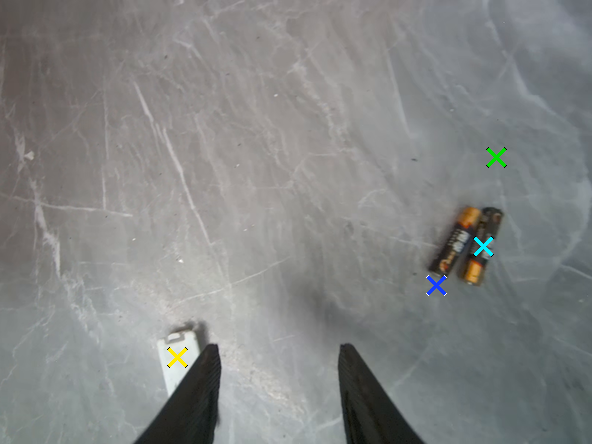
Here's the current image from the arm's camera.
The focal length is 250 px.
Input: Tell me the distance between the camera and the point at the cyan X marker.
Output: about 14.9 cm
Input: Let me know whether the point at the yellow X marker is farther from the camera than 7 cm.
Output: yep
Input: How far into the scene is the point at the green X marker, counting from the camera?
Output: about 16.2 cm
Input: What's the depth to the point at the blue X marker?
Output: about 15.8 cm
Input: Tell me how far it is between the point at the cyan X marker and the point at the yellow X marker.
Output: about 19.0 cm
